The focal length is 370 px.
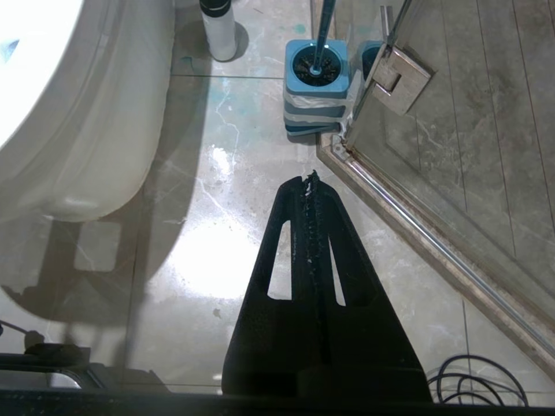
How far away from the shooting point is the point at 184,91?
76.5 centimetres

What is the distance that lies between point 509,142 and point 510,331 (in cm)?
38.2

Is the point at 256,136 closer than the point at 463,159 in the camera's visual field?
No

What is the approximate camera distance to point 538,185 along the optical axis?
1.424 ft

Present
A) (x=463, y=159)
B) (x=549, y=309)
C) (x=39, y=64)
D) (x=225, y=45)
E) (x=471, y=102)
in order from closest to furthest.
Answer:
(x=39, y=64)
(x=471, y=102)
(x=463, y=159)
(x=549, y=309)
(x=225, y=45)

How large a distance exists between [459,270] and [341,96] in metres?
0.37

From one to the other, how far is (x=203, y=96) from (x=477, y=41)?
53.7cm

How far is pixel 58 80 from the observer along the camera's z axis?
333mm

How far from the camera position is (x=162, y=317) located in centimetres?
64.1

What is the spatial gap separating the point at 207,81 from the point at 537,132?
59.7 cm

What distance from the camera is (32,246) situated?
0.67 meters

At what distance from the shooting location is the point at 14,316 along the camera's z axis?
63.5 cm

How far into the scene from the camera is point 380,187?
690 mm

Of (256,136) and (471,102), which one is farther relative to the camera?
(256,136)

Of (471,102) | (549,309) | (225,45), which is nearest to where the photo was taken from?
(471,102)

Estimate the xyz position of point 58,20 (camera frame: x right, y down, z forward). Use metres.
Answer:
(-0.199, -0.170, 0.331)

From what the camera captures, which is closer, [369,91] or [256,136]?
[369,91]

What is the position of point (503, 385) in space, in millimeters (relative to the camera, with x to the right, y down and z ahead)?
(378, 297, 622)

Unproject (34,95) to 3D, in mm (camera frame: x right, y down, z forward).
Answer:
(-214, -99, 320)

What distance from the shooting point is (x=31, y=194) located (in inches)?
15.74

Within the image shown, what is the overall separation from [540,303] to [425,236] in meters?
0.20

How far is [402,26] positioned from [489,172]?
0.21 meters

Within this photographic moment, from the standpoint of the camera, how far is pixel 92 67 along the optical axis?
0.38 metres
